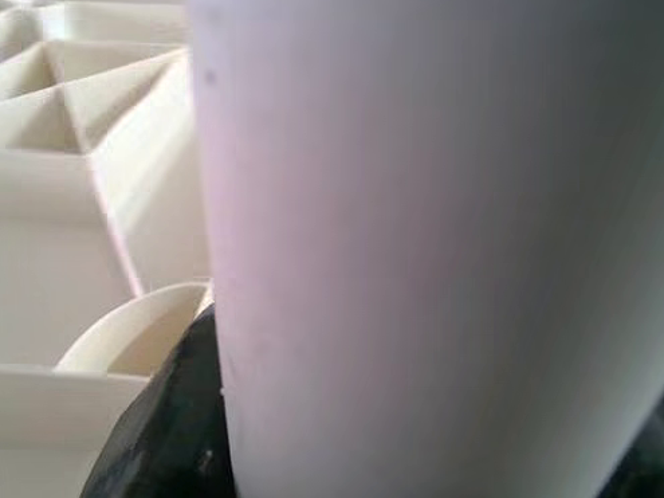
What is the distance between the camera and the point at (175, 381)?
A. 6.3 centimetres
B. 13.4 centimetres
A
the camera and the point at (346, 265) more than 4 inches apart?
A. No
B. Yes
A
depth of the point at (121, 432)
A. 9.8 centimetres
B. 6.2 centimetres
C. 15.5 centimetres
B
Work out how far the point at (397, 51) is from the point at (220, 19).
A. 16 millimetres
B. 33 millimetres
A
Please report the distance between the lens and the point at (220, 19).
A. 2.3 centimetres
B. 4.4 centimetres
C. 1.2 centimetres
B
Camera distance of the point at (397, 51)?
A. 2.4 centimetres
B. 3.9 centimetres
B
